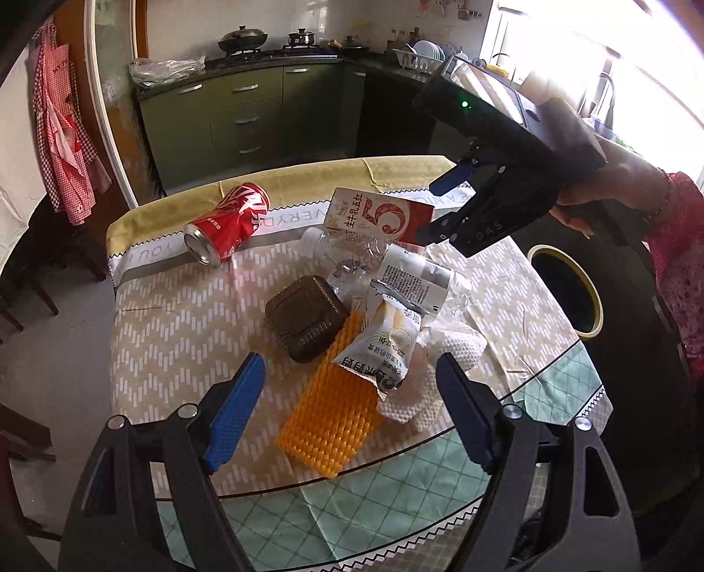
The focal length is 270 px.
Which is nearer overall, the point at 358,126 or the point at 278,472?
the point at 278,472

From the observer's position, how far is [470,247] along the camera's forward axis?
0.17 metres

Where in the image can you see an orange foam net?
(332, 417)

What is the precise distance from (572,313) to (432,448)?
518mm

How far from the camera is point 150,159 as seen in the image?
3.780ft

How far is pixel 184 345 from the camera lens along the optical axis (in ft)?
0.78

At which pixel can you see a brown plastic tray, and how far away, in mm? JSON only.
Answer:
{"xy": [305, 317], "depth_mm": 226}

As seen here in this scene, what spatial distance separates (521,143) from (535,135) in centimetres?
1.0

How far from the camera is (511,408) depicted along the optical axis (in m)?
0.07

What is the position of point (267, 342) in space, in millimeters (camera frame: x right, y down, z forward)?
(-79, 52, 250)

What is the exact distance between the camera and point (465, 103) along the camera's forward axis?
10.9 centimetres

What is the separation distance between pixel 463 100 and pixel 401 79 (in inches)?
48.01

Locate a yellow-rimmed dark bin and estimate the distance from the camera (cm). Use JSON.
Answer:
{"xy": [567, 290], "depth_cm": 47.9}

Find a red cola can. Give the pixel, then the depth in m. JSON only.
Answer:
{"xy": [229, 229], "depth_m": 0.274}

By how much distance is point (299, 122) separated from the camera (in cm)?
148.3

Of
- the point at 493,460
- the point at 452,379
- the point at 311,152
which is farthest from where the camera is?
the point at 311,152

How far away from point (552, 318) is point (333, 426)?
32.8cm

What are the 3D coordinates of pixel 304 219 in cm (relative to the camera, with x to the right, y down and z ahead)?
(-6.1, -9.4, 35.9)

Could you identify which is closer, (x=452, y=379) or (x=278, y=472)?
(x=452, y=379)

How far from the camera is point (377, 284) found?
0.22 metres

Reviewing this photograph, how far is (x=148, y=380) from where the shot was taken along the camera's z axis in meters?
0.21

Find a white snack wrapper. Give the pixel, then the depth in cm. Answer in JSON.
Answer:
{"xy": [385, 341], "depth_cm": 18.5}

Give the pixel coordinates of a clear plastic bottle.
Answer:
[374,268]
